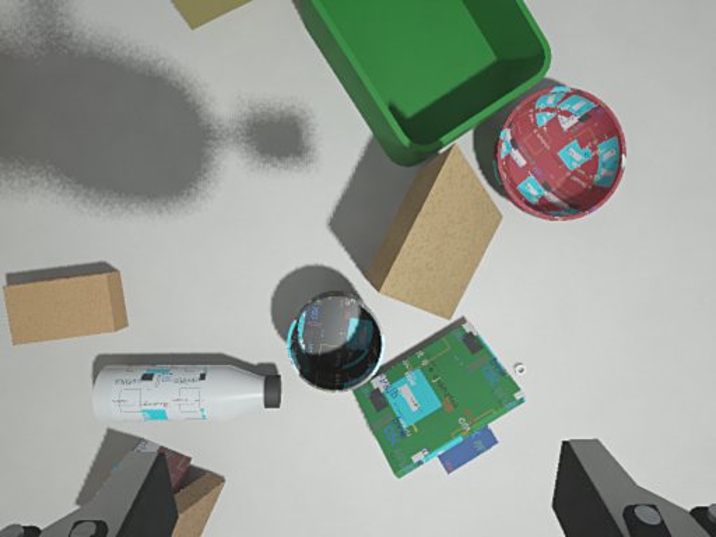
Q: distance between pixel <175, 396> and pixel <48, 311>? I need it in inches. 5.3
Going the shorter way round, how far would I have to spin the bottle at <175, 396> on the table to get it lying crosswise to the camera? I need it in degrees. 0
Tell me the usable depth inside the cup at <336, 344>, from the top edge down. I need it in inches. 2.6
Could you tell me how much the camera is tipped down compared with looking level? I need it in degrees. 85
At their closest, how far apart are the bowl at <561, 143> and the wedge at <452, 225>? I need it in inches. 0.4
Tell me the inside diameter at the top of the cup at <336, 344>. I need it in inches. 3.0
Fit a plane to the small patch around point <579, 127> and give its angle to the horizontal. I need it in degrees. 52
